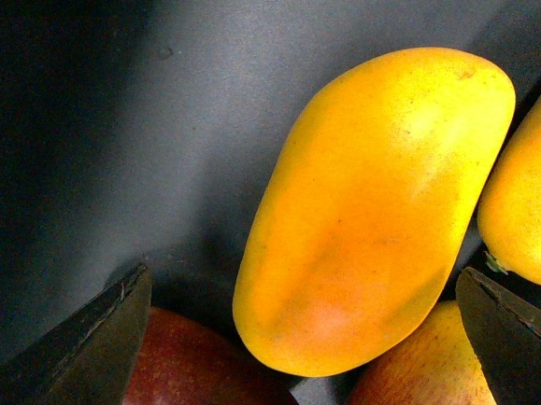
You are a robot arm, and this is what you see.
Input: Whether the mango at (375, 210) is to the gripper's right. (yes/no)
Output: Yes
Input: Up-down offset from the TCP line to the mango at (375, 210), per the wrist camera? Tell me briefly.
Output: Nudge it 2.0 centimeters up.
